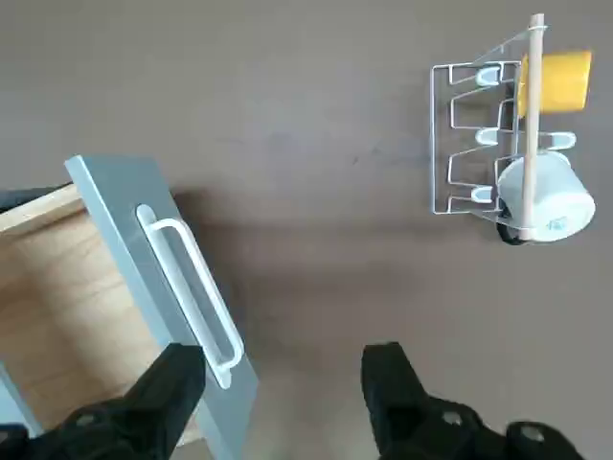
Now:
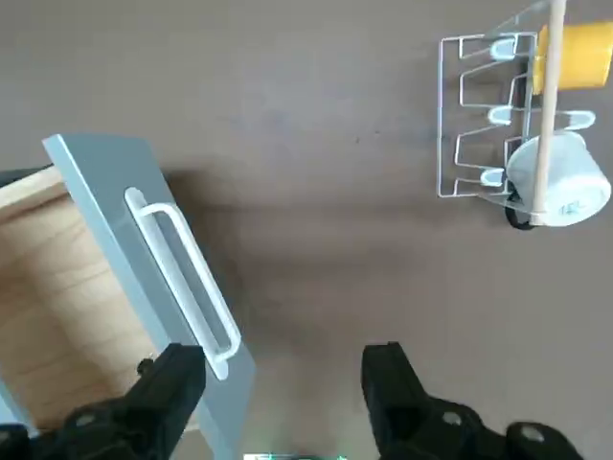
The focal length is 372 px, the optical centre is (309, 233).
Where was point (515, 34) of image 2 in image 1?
[501, 63]
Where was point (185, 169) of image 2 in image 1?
[190, 189]
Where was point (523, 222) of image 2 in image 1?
[513, 237]
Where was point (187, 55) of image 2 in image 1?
[194, 83]
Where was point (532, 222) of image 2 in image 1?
[520, 237]
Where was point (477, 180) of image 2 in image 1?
[469, 198]
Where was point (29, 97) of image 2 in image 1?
[44, 123]
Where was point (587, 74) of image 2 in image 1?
[567, 99]
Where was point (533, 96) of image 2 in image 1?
[520, 119]
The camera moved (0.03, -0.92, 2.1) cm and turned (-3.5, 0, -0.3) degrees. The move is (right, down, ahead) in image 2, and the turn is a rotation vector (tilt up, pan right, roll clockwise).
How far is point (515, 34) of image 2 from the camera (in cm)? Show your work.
In image 1: (501, 63)
Lens distortion: small
With the camera's turn undone = (501, 63) rotated by (3.5, 0, 0.3) degrees = (508, 36)
Parallax in x = 508 - 515 = -7 px, too small to triangulate
Depth ≈ 51.7 cm
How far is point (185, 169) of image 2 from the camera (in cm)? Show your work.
In image 1: (190, 189)
Lens distortion: small
With the camera's turn undone = (190, 189) rotated by (3.5, 0, 0.3) degrees = (189, 165)
Parallax in x = 189 - 185 = 4 px, too small to triangulate
Depth ≈ 58.1 cm
